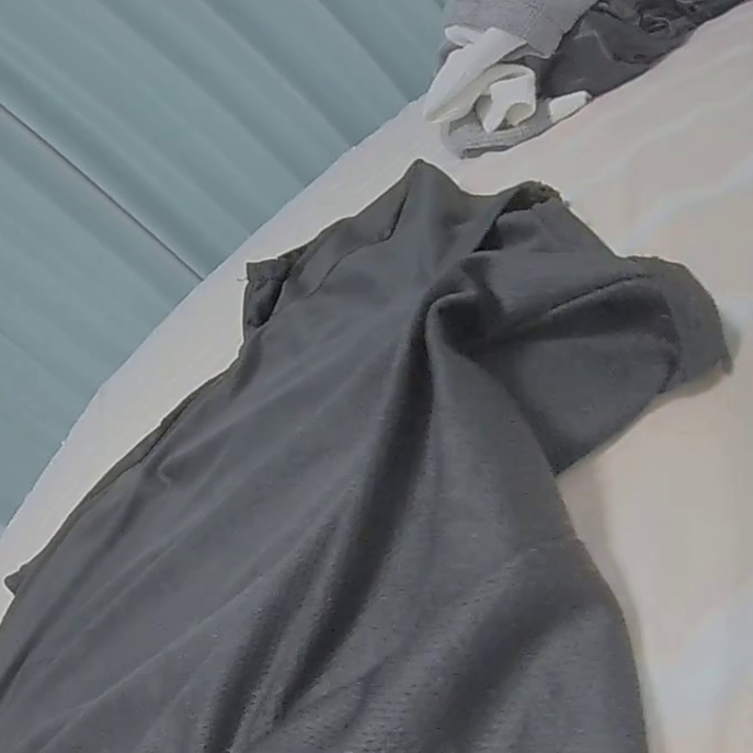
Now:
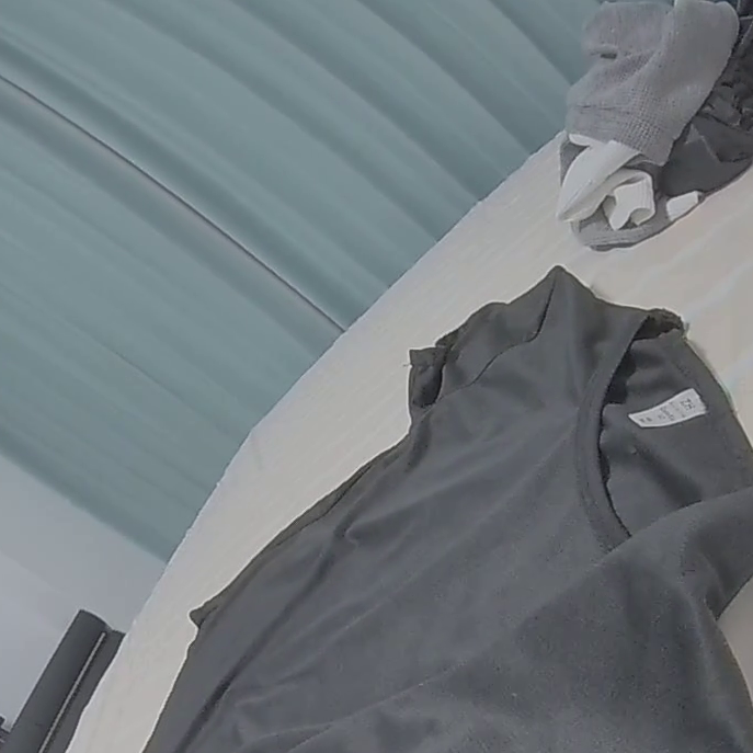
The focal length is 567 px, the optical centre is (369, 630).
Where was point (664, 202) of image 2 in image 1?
[547, 101]
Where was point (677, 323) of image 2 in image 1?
[554, 194]
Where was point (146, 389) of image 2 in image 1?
out of view
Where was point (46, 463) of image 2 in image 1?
out of view
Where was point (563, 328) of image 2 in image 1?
[419, 219]
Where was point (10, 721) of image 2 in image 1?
out of view
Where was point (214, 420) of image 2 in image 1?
[64, 376]
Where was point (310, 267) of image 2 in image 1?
[172, 213]
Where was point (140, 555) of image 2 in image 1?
out of view
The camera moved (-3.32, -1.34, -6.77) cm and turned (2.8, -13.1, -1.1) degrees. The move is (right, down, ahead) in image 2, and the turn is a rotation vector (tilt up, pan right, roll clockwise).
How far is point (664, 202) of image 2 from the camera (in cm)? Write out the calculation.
Match in image 1: (547, 101)
Lens distortion: too large to triangulate
Depth by eye ≈ 32.2 cm
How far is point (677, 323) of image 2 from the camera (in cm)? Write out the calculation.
Match in image 1: (554, 194)
Lens distortion: too large to triangulate
Depth by eye ≈ 25.5 cm
